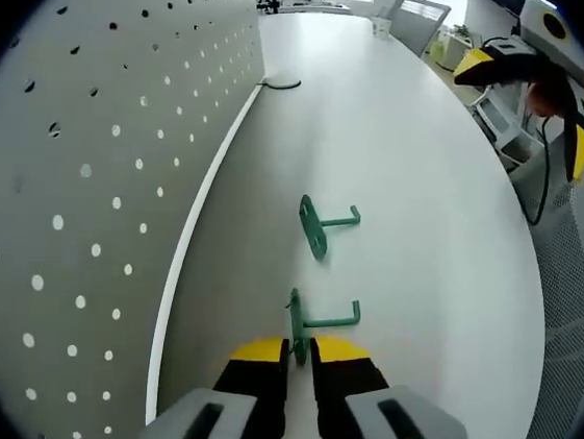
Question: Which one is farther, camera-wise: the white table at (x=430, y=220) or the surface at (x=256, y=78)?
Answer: the surface at (x=256, y=78)

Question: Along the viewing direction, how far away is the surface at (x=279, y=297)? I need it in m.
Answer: 0.133 m

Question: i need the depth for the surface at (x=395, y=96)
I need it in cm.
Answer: 26.4 cm

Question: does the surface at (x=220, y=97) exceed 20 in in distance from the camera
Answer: no

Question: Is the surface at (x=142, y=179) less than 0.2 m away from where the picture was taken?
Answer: yes

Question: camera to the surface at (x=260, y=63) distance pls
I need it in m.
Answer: 0.263 m

